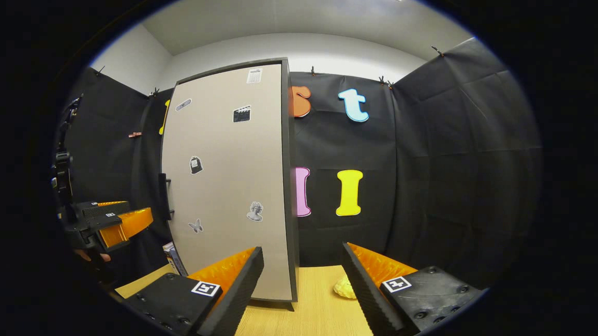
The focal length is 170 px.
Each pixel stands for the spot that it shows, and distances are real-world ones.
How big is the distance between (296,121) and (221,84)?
51.8 cm

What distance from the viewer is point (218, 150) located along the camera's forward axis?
0.348m

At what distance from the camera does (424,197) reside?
0.581m

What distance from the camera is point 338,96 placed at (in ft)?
2.786

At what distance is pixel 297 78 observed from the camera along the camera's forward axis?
868 mm

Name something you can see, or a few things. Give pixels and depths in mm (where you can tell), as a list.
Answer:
- small box [170, 252]: 393 mm
- cabinet [223, 163]: 347 mm
- wooden table [306, 313]

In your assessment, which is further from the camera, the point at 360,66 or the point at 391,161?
the point at 360,66

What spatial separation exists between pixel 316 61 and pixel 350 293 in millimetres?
1529

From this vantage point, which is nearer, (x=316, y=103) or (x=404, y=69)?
(x=316, y=103)

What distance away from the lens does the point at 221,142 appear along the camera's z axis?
0.347m

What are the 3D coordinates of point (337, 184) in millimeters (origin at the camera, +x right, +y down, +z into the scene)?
(194, 95, 816)

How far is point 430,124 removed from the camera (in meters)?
0.565

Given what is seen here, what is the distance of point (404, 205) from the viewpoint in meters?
0.709

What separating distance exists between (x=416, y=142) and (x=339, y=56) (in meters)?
1.001

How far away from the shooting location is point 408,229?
25.10 inches

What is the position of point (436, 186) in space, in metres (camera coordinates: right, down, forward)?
(0.579, 0.084, 0.518)

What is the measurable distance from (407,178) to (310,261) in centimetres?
72.8

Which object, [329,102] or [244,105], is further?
[329,102]
